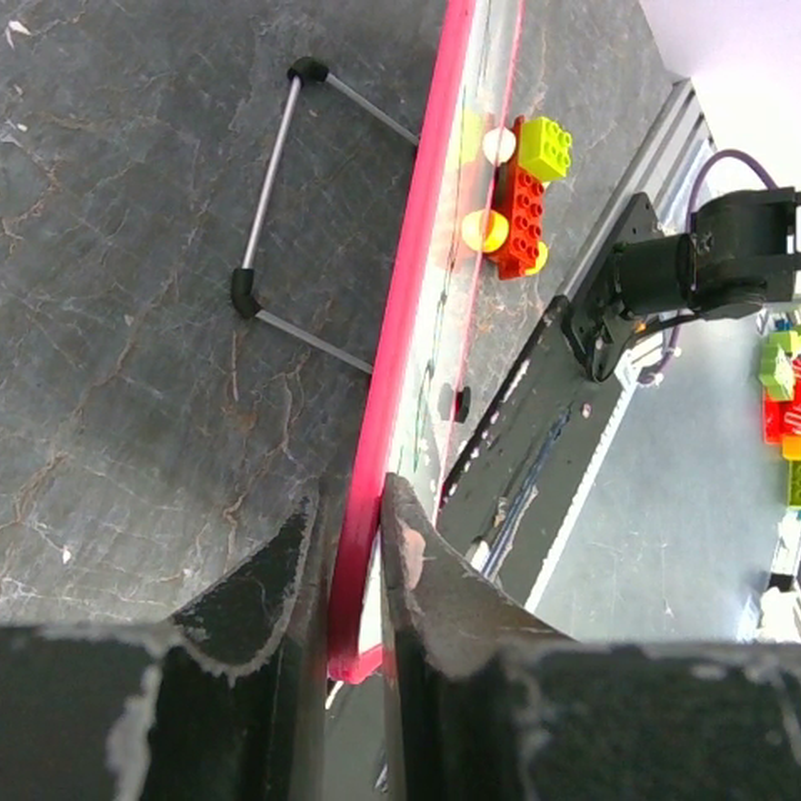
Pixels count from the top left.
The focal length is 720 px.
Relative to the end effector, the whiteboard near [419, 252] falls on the right.
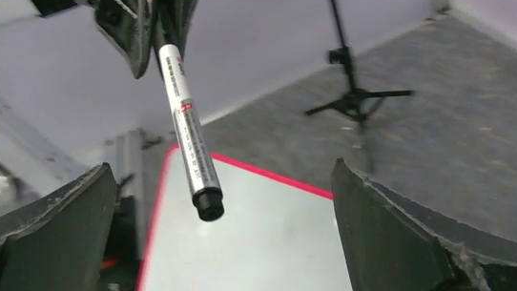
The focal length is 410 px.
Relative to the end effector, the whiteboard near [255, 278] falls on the right.
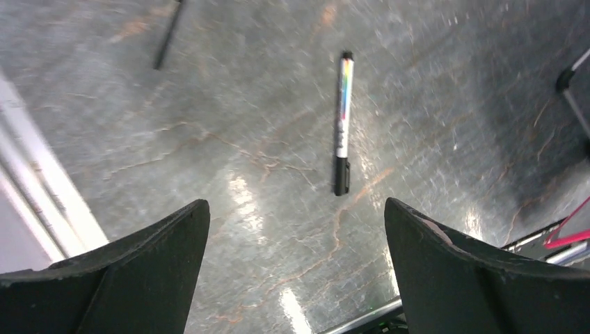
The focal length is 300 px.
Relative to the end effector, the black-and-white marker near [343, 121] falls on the right.
